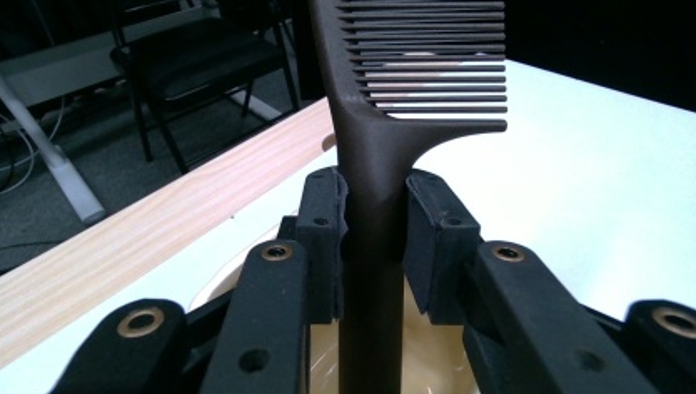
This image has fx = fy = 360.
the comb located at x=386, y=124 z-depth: 3.9 in
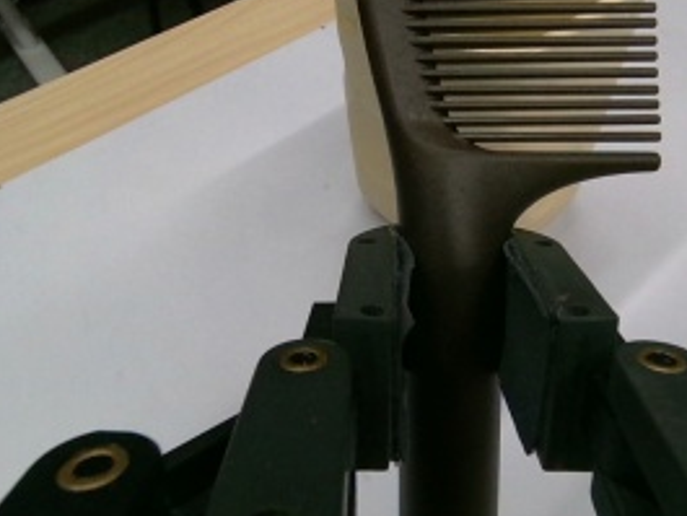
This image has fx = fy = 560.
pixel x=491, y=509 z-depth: 4.0 in
